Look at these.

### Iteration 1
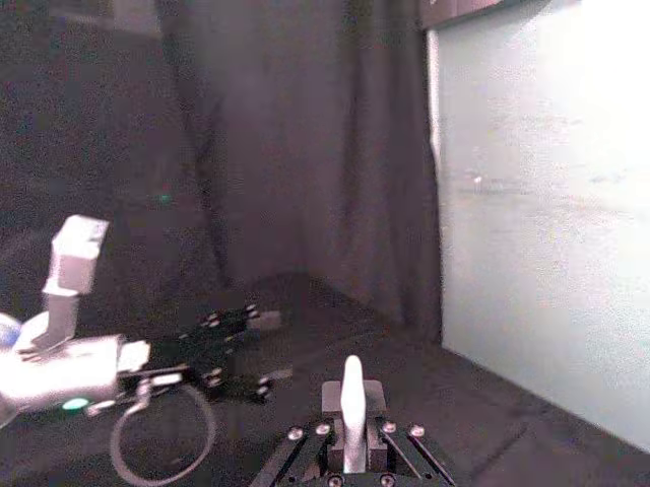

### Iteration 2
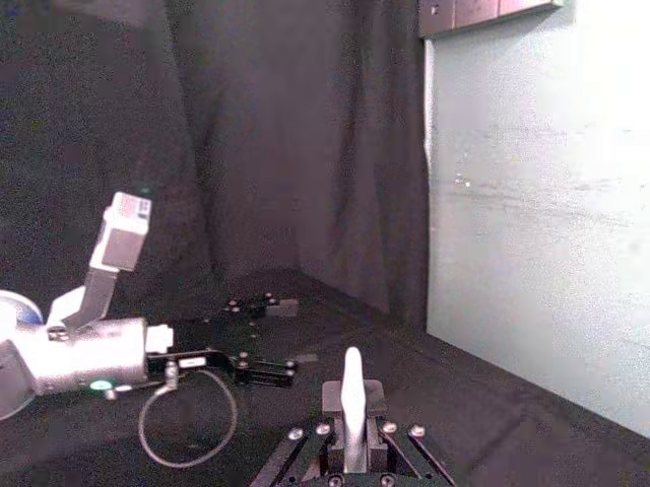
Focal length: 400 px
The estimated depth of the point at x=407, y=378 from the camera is 495 mm.
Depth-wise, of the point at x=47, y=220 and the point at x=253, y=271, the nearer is the point at x=47, y=220.
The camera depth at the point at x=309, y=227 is 903 mm.
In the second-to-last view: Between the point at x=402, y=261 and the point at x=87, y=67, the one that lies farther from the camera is the point at x=402, y=261.
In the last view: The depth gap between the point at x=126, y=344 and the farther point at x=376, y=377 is 170 mm.
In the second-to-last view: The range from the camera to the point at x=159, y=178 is 742 mm.
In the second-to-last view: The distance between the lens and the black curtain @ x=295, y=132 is 807 mm.
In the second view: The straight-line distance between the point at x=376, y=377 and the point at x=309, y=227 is 462 mm.
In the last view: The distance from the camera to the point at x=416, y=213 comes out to 890 mm.
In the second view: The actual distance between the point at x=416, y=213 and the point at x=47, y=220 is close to 715 mm.
